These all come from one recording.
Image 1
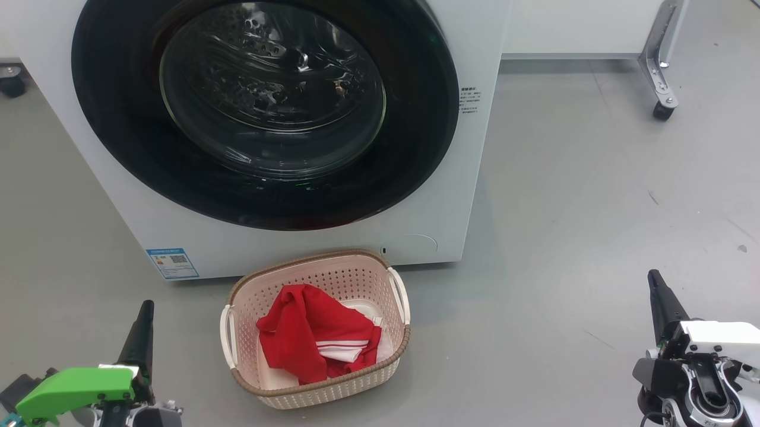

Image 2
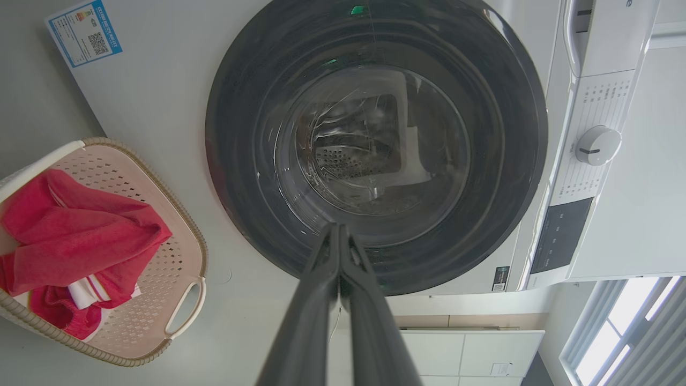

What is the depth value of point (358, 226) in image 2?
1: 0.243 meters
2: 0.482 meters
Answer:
2
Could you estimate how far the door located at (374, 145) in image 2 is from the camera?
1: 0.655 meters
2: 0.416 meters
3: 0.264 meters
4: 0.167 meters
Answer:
2
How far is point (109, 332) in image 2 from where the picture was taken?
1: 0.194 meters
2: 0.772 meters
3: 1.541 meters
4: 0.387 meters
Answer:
4
